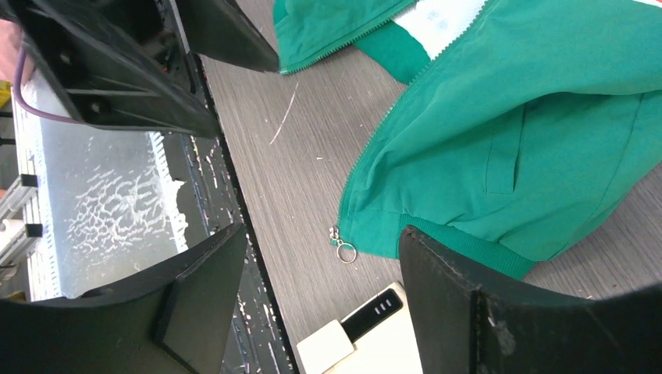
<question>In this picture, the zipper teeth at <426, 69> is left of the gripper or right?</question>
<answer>right</answer>
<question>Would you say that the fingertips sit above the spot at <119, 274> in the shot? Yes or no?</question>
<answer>yes</answer>
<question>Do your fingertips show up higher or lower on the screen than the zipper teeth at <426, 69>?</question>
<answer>lower</answer>
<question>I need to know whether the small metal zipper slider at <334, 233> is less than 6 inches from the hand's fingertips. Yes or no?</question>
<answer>no</answer>
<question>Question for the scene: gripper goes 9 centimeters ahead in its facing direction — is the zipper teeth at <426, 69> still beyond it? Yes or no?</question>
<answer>yes</answer>
